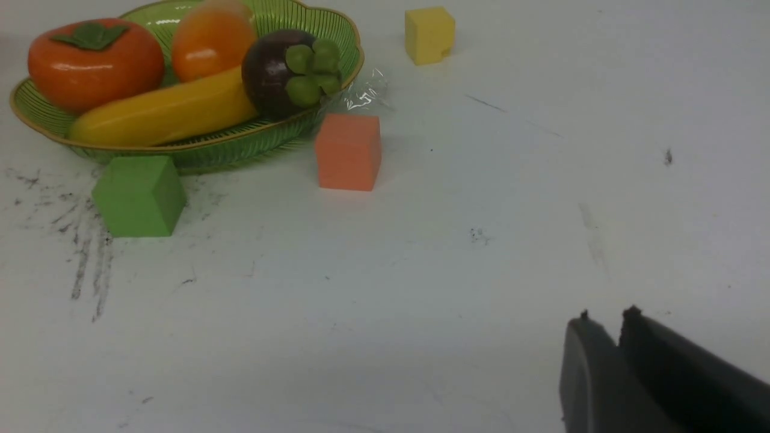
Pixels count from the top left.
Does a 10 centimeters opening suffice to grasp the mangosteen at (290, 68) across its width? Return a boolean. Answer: True
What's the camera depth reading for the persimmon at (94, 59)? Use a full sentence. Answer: The estimated depth of the persimmon at (94, 59) from the camera is 37.8 centimeters.
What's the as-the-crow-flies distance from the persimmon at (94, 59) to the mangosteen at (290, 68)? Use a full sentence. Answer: The distance of the persimmon at (94, 59) from the mangosteen at (290, 68) is about 14.2 centimeters.
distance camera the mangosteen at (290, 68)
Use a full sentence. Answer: Looking through the camera, the mangosteen at (290, 68) is about 35.5 centimeters away.
